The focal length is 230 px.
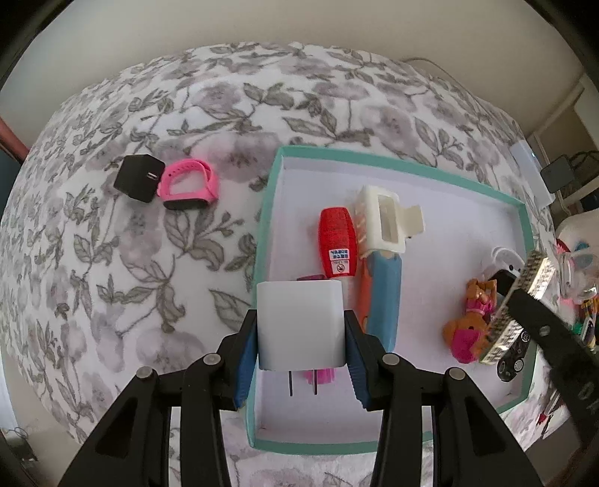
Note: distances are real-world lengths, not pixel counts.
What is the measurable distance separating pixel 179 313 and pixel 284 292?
115mm

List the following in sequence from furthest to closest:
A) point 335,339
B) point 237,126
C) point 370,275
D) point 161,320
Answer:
point 237,126
point 161,320
point 370,275
point 335,339

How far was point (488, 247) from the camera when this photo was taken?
0.182 m

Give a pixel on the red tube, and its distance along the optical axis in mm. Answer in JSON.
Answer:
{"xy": [334, 245], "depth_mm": 159}

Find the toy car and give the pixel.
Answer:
(513, 357)

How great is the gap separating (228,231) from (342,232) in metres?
0.092

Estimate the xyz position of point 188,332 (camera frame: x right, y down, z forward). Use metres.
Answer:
(-0.089, 0.060, 0.164)

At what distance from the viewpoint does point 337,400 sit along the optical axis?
0.495 ft

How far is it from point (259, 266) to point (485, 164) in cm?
31.0

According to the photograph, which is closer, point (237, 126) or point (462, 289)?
point (462, 289)

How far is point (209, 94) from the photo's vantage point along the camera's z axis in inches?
8.80

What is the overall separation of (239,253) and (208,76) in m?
0.276

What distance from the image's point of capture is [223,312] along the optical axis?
16.8cm

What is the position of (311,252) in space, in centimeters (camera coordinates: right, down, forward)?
(1.0, -0.4, 17.7)

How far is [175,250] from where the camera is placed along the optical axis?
0.587 feet

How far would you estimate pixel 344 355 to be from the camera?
9.9 centimetres

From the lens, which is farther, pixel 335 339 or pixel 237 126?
pixel 237 126

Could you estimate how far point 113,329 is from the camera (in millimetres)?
159

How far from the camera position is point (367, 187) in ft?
0.518
